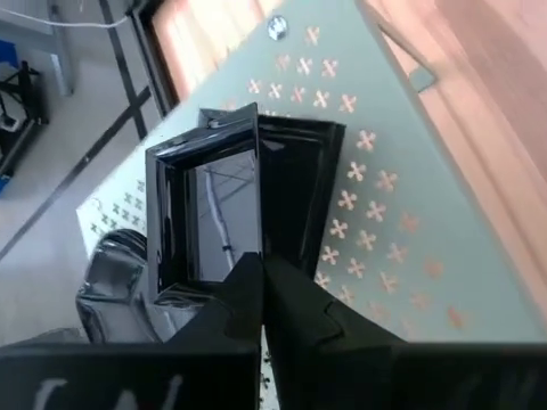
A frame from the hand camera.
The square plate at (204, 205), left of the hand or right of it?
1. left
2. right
1.
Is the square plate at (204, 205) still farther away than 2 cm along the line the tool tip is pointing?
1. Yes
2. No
1.
